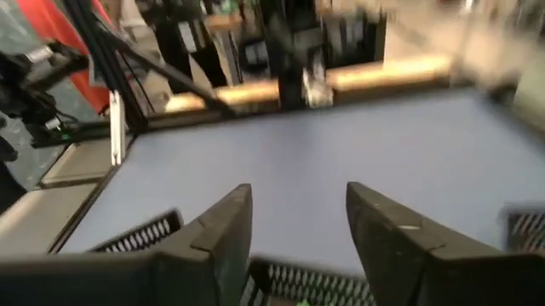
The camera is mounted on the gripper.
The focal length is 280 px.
> What's the depth of pixel x=495, y=144 in this frame?
43.1 cm
> What's the depth of pixel x=89, y=201 in this frame?
47.1 cm
> What's the depth of pixel x=483, y=215 in this frame?
33.4 cm
